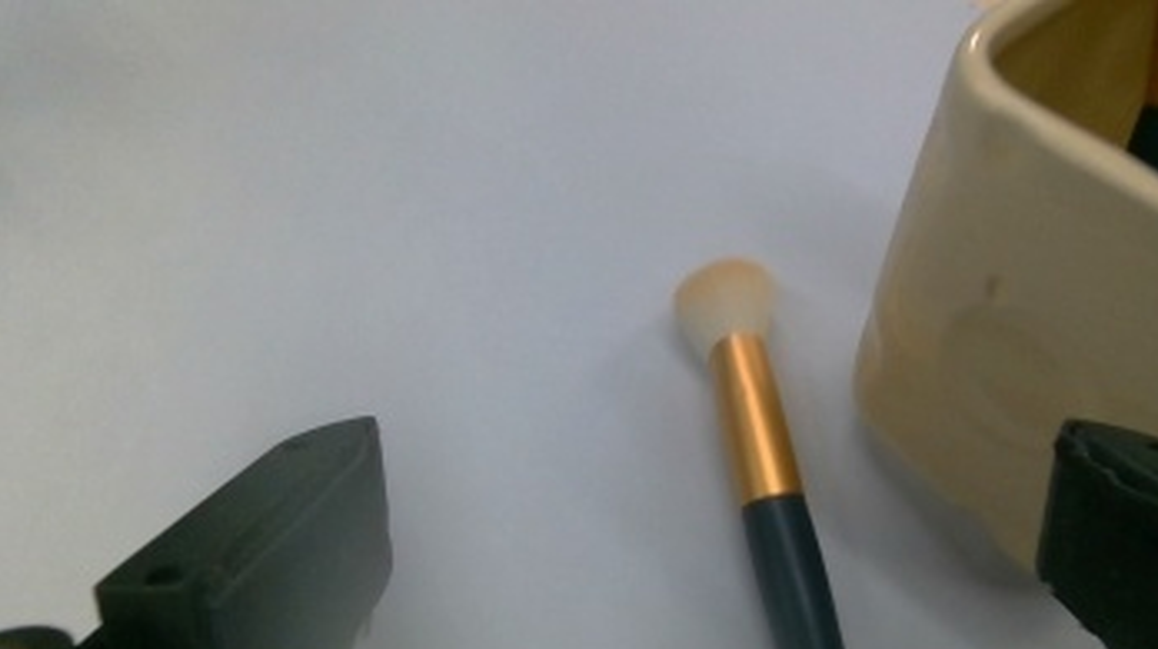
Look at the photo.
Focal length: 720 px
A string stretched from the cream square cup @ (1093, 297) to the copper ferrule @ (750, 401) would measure 0.090 m.
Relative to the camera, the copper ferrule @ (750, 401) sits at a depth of 0.189 m.
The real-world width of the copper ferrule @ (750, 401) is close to 0.016 m.
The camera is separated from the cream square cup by 0.112 m.
